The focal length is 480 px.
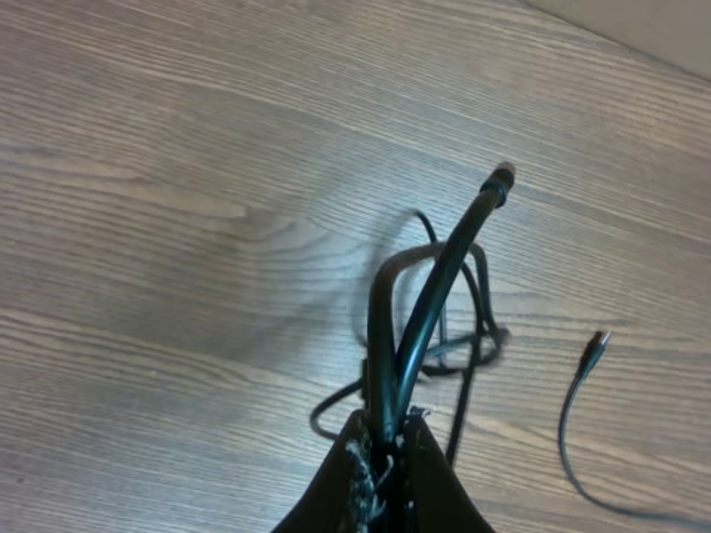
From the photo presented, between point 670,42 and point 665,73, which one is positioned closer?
point 670,42

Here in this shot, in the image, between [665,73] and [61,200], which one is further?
[665,73]

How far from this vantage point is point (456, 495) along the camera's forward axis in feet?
0.20

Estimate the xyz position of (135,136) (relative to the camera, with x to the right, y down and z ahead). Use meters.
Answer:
(-0.172, -0.102, 0.392)

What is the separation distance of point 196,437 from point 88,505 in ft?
0.30

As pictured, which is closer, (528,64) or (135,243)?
(135,243)

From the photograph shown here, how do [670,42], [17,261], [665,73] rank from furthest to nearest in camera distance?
[665,73] > [670,42] > [17,261]

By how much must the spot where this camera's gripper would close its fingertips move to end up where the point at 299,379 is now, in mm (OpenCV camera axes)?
(-52, 60, 310)

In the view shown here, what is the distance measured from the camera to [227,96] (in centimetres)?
40.0

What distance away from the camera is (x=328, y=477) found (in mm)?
68

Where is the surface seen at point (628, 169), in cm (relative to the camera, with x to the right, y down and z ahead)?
(26.4, -9.4, 44.3)

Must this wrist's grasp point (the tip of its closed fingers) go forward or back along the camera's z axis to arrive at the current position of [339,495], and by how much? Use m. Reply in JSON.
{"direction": "back", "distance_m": 0.033}

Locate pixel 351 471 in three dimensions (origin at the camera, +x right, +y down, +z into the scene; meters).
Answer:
(0.000, 0.029, 0.069)

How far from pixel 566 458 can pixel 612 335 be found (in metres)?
0.12

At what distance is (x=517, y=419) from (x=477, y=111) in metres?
0.28

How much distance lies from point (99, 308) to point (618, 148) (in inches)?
18.72

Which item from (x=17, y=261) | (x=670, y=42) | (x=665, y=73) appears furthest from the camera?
(x=665, y=73)

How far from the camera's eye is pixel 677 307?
448mm

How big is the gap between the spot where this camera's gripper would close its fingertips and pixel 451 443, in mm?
356

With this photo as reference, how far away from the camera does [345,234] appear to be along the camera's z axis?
1.346ft

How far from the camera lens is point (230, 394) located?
398mm

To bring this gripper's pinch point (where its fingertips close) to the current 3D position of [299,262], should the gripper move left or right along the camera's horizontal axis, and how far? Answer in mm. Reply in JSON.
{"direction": "left", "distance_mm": 52}

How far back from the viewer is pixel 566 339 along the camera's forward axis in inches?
17.07

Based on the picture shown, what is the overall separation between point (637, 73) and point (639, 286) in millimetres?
208

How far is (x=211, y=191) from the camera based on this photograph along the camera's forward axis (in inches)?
15.68

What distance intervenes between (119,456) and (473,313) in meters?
0.31

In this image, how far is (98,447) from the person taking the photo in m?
0.39
